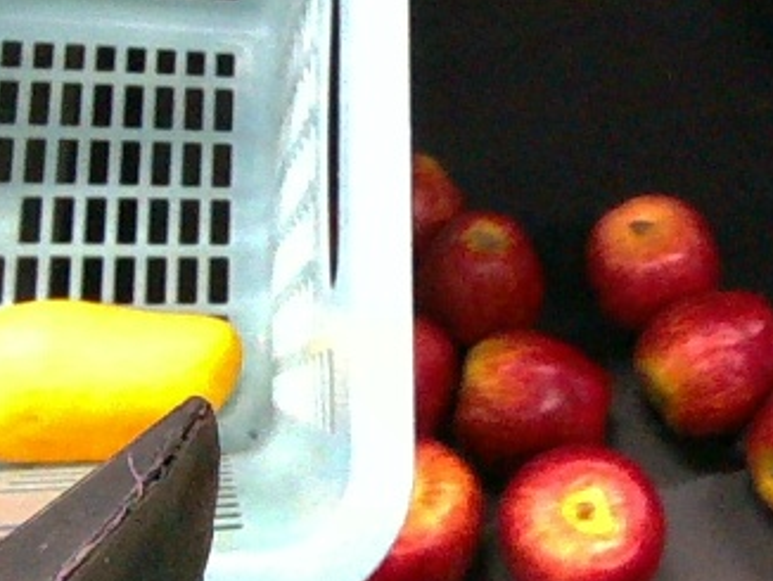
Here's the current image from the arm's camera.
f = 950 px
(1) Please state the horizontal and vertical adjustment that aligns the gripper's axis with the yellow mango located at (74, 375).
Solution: 0.176 meters to the left and 0.152 meters down
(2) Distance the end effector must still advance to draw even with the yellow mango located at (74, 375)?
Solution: 0.197 meters
